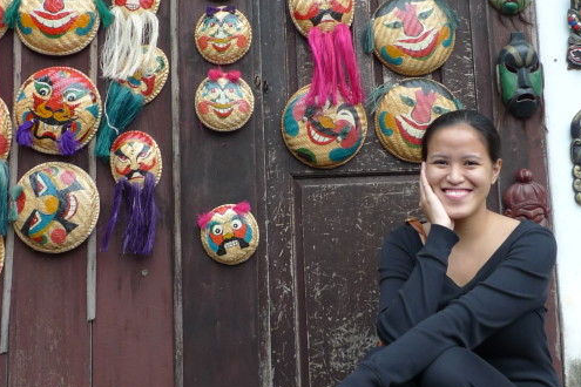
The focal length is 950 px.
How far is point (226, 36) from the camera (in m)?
2.66
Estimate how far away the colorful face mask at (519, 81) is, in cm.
264.1
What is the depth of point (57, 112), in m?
2.61
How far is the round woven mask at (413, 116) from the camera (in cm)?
269.5
